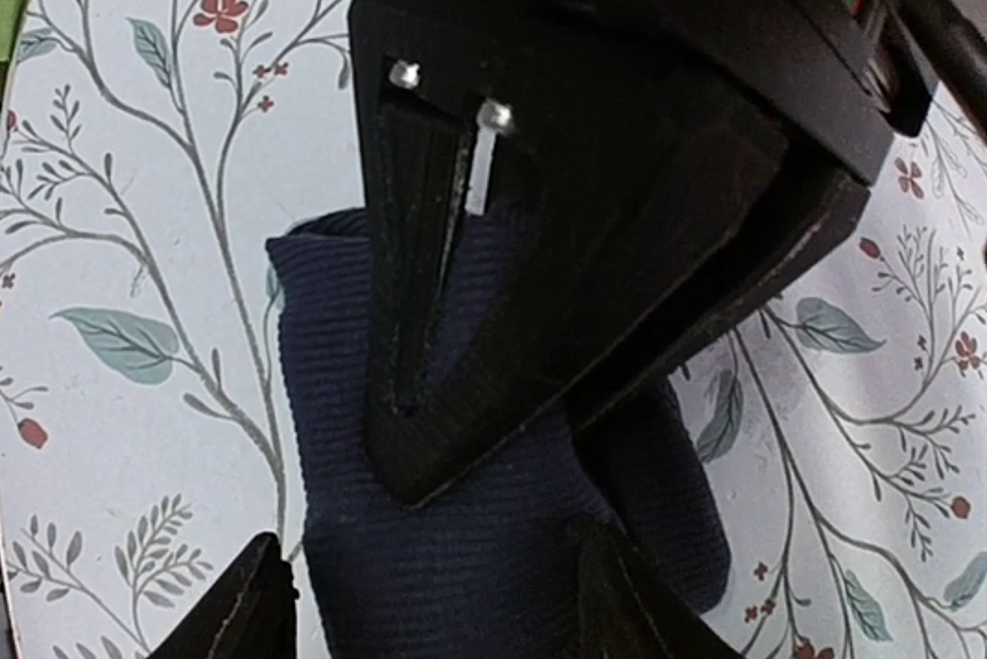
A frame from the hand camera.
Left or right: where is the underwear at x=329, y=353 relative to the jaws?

left

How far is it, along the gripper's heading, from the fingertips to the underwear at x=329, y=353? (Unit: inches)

1.1

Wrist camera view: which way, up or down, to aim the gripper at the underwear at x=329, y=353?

up

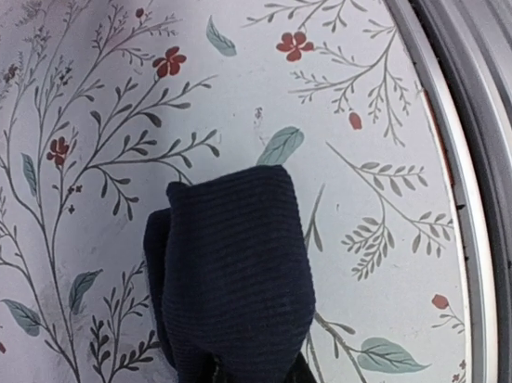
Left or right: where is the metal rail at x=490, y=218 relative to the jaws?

right

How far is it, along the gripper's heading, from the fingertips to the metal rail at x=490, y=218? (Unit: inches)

2.3

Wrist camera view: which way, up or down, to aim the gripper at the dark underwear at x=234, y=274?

up

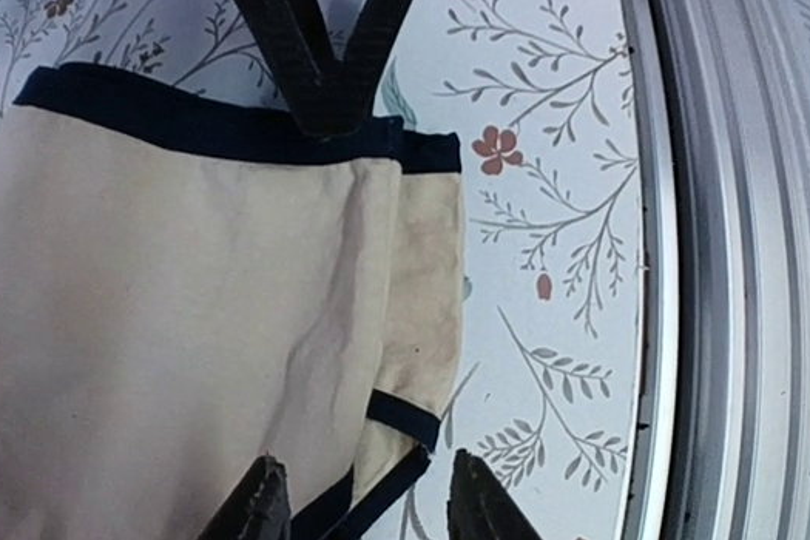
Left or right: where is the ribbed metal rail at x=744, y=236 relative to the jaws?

right

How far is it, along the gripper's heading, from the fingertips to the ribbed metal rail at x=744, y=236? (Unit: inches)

3.7

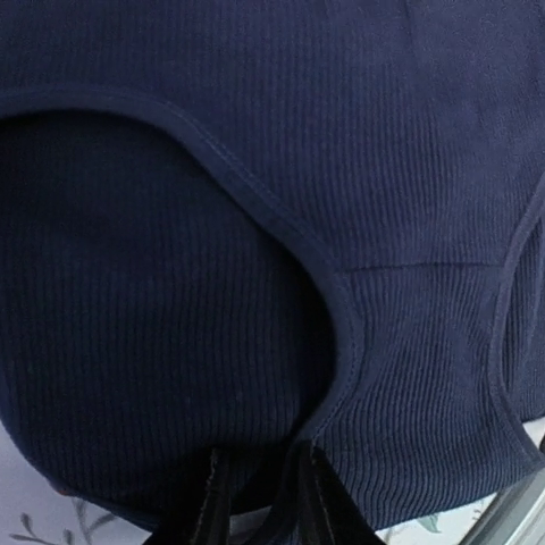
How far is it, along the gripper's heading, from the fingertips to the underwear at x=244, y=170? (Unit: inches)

1.1

